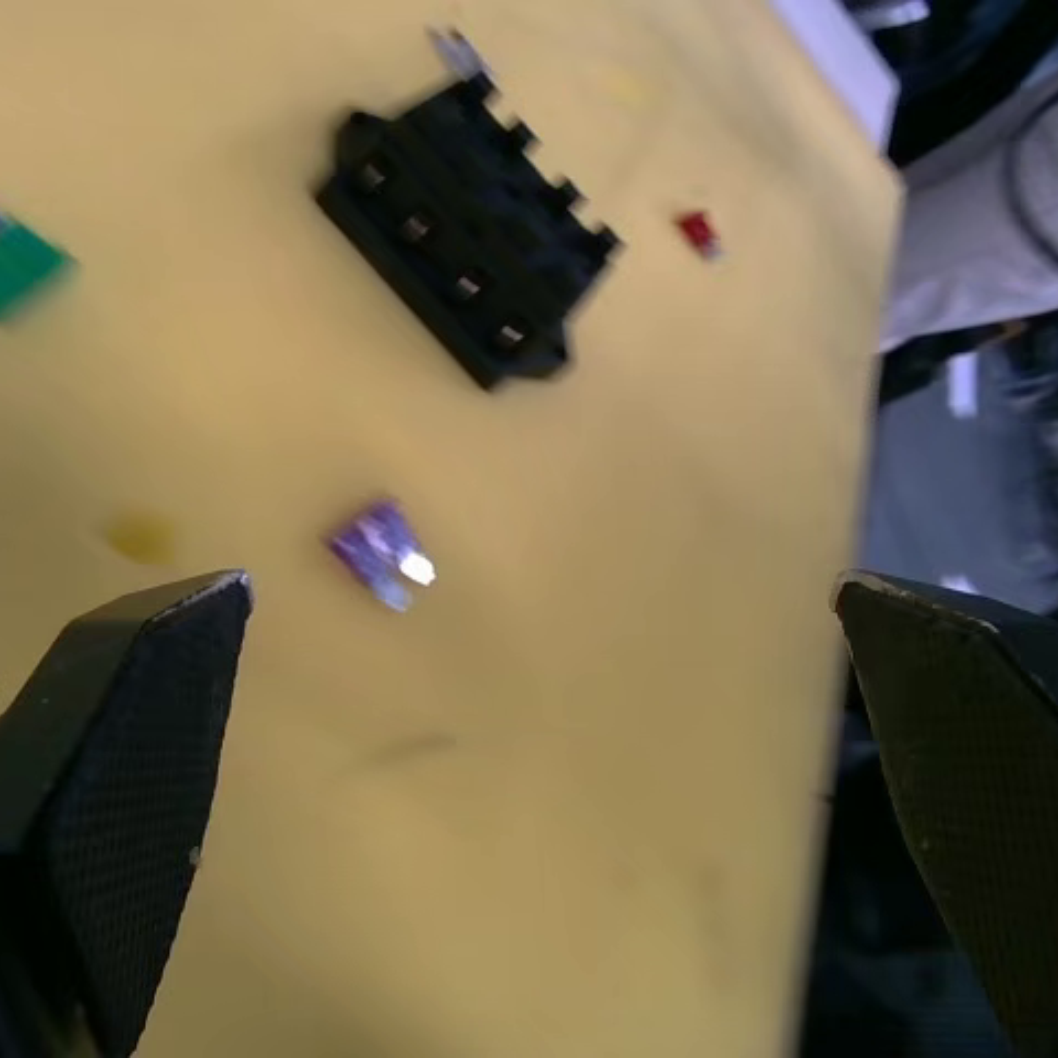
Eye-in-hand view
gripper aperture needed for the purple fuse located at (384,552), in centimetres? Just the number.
2
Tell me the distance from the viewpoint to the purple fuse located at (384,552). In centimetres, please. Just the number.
18
